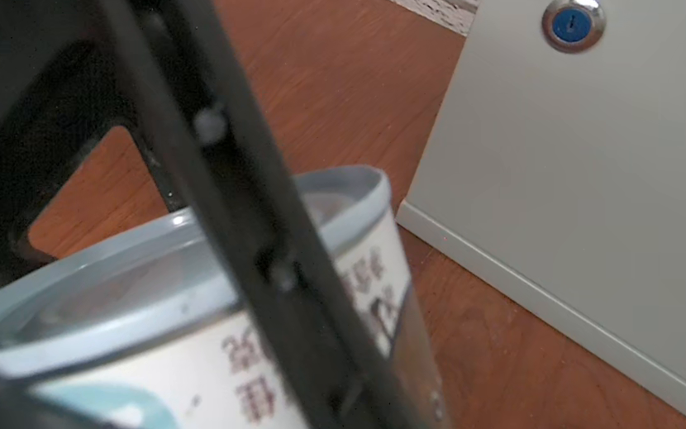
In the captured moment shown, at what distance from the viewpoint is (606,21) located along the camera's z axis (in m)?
0.27

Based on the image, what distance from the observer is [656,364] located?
365 millimetres

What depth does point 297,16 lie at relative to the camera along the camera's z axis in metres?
0.56

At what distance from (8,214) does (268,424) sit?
0.09 metres

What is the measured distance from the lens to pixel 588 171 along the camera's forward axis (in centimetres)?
31.7

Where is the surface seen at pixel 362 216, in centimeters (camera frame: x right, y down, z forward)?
(0.1, 0.0, 7.0)

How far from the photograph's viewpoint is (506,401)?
35.1 cm

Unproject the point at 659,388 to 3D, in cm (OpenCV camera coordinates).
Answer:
(17.1, 8.8, 37.1)

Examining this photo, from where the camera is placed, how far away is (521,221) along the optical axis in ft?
1.18

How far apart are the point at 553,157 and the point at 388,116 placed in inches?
7.33

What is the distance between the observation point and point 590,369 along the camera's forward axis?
377 mm

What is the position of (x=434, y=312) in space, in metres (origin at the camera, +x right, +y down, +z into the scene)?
(0.051, 0.055, 0.376)

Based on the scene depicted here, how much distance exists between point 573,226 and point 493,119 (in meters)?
0.07

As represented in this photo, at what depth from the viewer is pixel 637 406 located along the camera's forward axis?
0.37 meters

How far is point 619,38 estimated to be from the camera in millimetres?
272
